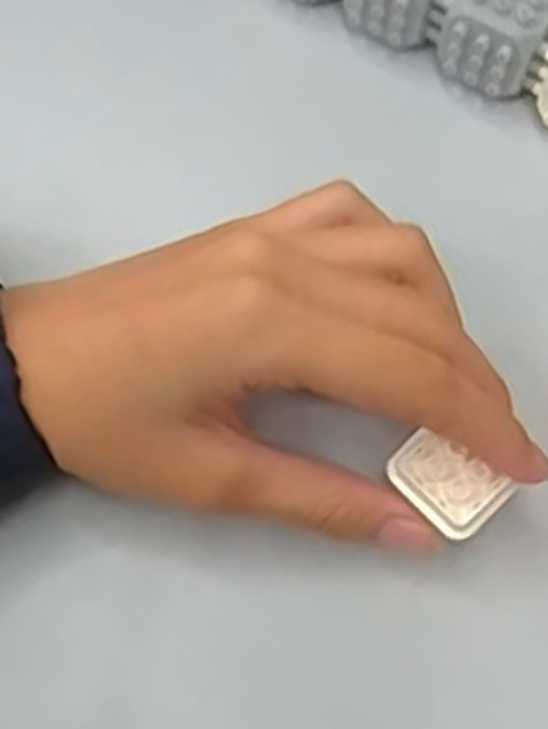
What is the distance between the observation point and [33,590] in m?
0.294

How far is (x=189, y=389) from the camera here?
262mm

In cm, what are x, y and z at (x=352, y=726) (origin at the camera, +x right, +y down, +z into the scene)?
(2.0, 9.1, 27.5)

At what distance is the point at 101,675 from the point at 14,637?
2.6cm

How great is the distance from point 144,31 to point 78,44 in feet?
0.081

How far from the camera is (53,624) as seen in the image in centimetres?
29.0

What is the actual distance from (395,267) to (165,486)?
3.30 inches

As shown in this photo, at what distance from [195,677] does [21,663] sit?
46 millimetres

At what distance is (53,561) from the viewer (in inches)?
11.72

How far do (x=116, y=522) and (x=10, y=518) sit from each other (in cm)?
3.0

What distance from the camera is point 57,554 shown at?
29.8 centimetres

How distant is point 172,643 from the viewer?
0.936 ft

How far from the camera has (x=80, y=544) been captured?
0.983ft

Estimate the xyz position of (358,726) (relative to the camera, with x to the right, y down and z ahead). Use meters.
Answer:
(0.021, 0.091, 0.275)

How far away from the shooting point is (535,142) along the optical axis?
361mm

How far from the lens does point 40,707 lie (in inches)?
11.05

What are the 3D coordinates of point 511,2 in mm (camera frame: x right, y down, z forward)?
(74, -114, 341)
